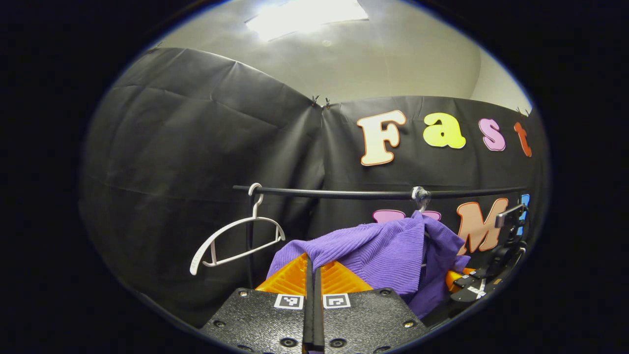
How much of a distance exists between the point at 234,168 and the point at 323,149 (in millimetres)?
517

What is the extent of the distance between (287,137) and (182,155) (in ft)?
1.556

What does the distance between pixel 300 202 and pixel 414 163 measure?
0.561m

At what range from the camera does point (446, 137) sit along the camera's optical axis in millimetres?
514

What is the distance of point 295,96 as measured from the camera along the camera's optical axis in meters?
0.762

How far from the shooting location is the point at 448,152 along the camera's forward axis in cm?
50.3

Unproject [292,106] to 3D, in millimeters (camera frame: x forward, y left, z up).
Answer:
(746, 122, 440)

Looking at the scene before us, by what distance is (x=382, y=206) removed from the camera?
0.640 meters

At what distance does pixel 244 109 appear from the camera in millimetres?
531

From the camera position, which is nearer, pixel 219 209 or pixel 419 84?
pixel 219 209

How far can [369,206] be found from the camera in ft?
2.208

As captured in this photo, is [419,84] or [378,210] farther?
[419,84]

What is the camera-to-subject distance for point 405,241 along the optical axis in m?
0.145

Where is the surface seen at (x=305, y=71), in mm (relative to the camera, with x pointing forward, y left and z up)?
(1404, 112, 1428)

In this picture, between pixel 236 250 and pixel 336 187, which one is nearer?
pixel 236 250

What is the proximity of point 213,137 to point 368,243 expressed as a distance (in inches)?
21.68

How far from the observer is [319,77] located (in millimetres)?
1454

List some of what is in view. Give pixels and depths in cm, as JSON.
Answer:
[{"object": "clothes rail", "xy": [373, 193], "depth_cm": 27.3}]
